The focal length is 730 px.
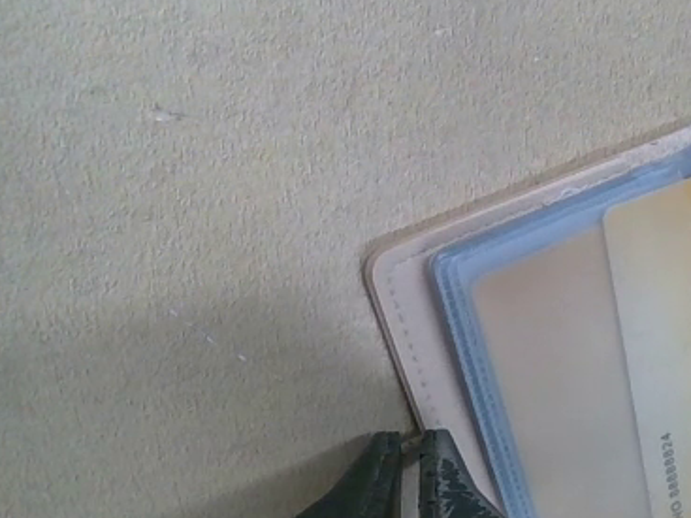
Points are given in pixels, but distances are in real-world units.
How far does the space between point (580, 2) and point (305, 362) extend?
0.286 ft

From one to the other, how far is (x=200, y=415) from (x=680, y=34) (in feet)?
0.40

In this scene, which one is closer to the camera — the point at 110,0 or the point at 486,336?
the point at 110,0

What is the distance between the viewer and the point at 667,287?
0.492 feet

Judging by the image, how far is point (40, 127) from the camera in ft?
0.41

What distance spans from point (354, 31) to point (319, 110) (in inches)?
0.59

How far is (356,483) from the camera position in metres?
0.11

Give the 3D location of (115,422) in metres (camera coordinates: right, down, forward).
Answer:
(-0.041, 0.029, 0.135)

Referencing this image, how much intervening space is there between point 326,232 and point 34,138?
0.05 m

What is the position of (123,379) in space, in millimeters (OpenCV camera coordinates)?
(-39, 21, 134)

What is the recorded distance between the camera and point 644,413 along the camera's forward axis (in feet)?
0.51

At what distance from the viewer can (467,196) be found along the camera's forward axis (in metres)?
0.14

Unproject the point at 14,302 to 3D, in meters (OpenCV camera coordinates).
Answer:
(-0.053, 0.007, 0.127)

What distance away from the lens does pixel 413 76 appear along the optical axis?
0.14 meters

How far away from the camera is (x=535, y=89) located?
142mm

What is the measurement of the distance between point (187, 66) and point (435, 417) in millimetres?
80

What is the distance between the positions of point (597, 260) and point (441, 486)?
0.215ft

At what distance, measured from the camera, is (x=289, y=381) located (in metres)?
0.14

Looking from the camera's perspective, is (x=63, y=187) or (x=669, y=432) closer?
(x=63, y=187)

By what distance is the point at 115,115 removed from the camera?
0.12 meters
